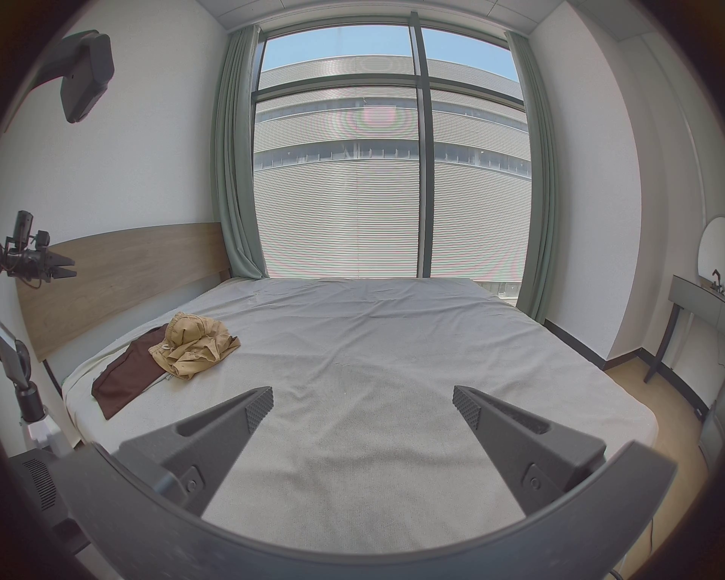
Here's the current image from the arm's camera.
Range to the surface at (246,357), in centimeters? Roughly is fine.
54 centimeters
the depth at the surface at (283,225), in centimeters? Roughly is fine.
146 centimeters
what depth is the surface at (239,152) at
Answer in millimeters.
1138 millimeters
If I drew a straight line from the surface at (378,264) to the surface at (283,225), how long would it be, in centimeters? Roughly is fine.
83 centimeters
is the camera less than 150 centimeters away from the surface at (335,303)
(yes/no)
yes
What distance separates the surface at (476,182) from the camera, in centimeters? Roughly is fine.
125 centimeters
